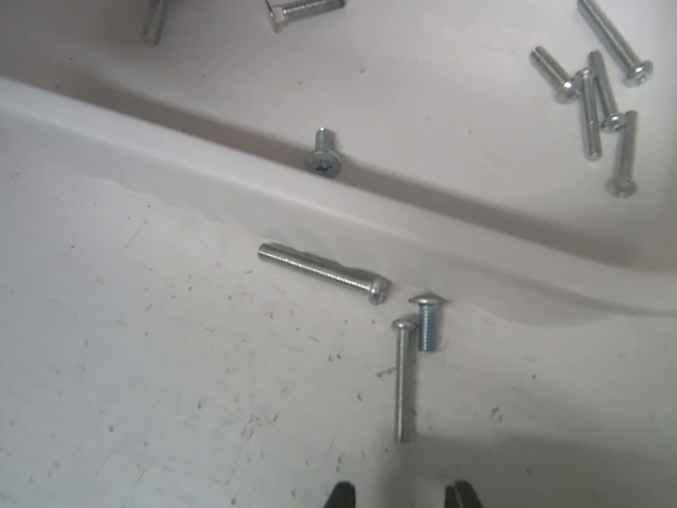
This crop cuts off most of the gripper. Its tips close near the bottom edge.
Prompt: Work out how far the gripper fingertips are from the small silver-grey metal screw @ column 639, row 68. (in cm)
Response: About 16.3 centimetres.

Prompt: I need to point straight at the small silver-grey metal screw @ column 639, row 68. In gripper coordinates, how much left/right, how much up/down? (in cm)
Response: Right 9.1 centimetres; up 8.3 centimetres.

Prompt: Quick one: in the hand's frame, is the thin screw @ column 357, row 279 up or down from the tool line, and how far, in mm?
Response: Up 26 millimetres.

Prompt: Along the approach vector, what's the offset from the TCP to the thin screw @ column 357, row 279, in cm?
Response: About 5.5 centimetres.

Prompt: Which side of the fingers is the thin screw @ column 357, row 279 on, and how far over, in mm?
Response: Left 13 millimetres.

